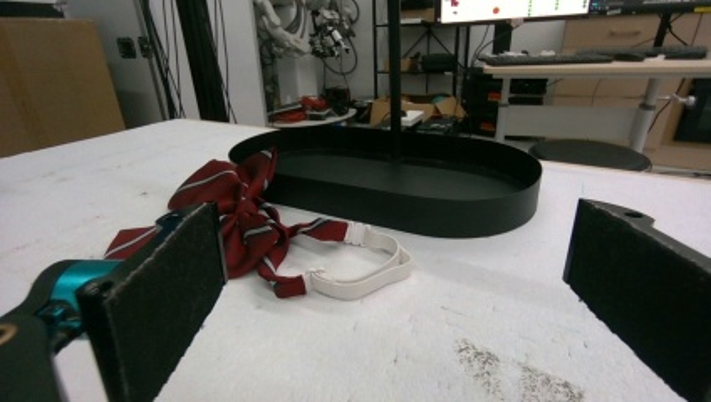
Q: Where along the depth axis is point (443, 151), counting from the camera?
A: 0.38m
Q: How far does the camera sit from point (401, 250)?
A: 0.23m
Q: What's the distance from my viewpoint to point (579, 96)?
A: 2.10m
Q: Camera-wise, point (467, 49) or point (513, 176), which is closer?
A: Point (513, 176)
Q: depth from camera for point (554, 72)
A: 1.24m
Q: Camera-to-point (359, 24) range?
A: 3.20m
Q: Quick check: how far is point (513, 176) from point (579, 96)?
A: 2.18m
